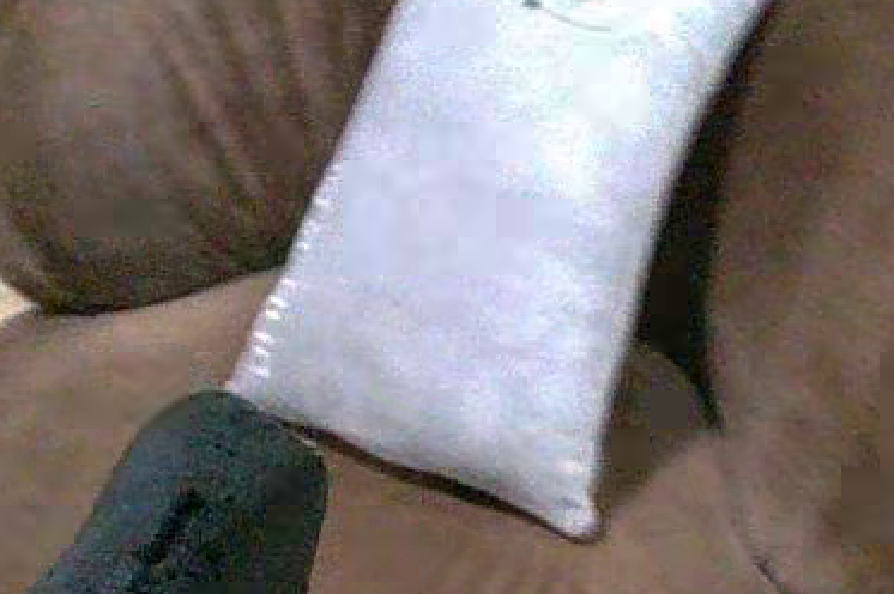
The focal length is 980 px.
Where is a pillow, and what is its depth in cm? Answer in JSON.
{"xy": [447, 319], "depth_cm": 59.5}
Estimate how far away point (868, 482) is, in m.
0.504
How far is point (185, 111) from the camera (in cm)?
81.7
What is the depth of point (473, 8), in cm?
63.9
